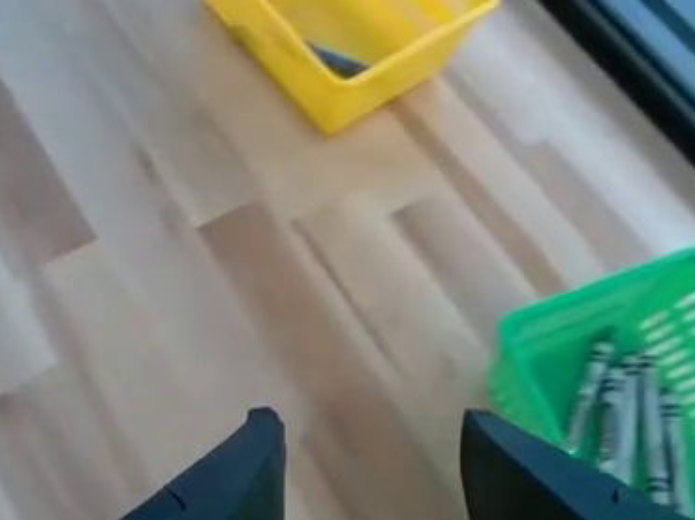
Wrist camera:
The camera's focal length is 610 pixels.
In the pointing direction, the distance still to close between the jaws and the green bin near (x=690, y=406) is 17.0 centimeters.
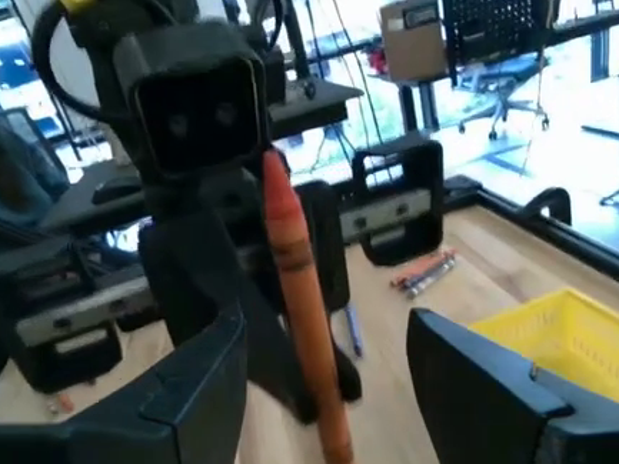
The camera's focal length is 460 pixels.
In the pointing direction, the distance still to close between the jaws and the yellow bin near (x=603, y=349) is 21.7 centimeters.
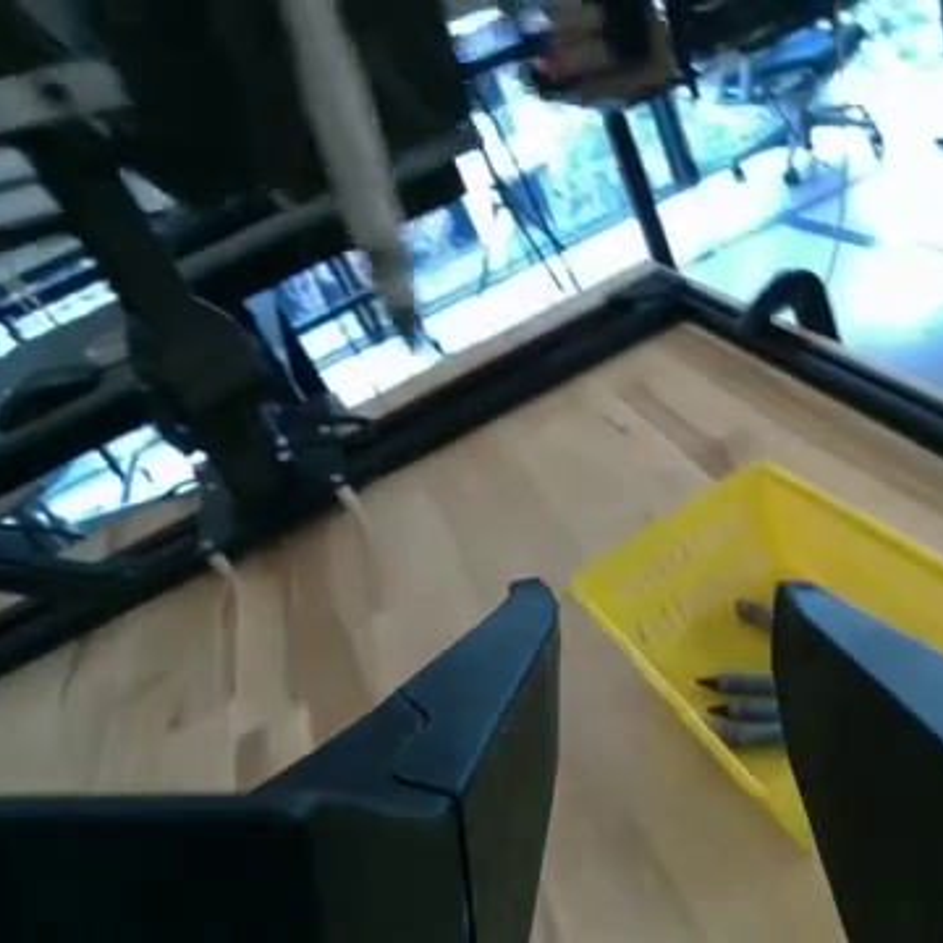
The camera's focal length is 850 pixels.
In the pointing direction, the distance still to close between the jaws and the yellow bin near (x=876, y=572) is 22.1 centimeters.
